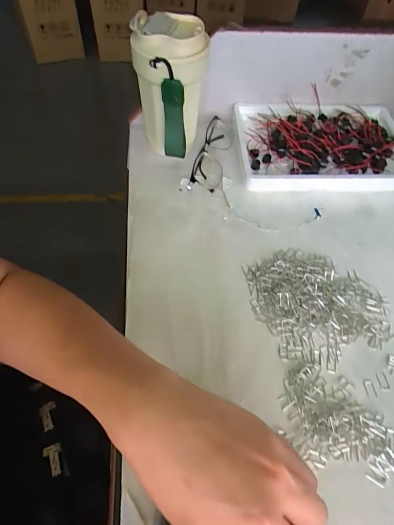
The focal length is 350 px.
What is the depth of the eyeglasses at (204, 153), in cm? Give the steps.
Edge pixels: (217, 115), (206, 188)
Physical span ≈ 10.2 cm
Span in the image = sqrt((217 - 206)^2 + (188 - 115)^2) = 74 px
Depth = focal length * physical span / span in the image = 350 * 10.2 / 74 = 48.2 cm
